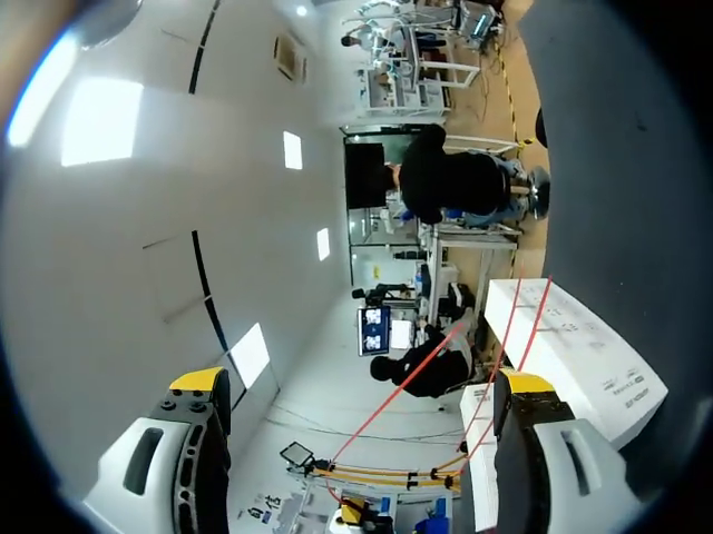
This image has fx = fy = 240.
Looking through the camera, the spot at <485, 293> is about 2.41m away.
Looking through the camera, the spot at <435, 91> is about 3.14m away.
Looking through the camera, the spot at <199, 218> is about 1.64m away.
